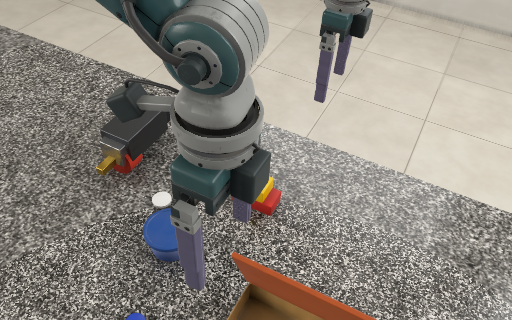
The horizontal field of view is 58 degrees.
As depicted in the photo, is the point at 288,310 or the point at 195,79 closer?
the point at 195,79

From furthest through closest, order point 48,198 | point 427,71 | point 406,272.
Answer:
1. point 427,71
2. point 48,198
3. point 406,272

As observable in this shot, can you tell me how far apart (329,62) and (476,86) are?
7.658ft

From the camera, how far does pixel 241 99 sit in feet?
1.054

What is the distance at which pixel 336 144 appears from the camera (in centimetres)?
228.1

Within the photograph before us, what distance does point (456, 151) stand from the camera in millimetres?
2280

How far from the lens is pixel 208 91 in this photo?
29.2cm

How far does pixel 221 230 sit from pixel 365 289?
294mm

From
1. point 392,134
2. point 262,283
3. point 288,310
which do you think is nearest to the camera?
point 262,283

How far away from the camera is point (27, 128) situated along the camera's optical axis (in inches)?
43.17

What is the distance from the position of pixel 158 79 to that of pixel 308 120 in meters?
0.891

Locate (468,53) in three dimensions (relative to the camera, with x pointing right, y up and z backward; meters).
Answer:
(1.365, 0.684, -2.939)

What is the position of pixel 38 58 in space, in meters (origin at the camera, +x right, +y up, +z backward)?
(-0.620, 0.289, -1.305)

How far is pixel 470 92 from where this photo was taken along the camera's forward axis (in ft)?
8.658

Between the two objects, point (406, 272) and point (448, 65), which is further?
point (448, 65)

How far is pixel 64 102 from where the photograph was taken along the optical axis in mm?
1171

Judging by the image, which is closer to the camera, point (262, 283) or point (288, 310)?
point (262, 283)

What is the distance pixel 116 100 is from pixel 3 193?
2.410ft

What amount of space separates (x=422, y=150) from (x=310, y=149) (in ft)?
4.531

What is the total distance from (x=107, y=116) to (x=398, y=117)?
5.701 ft

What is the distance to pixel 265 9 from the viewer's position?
127.85 inches

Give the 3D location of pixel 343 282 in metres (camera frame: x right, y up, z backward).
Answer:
(0.160, -0.224, -0.839)

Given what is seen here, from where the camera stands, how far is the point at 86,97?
1.189m
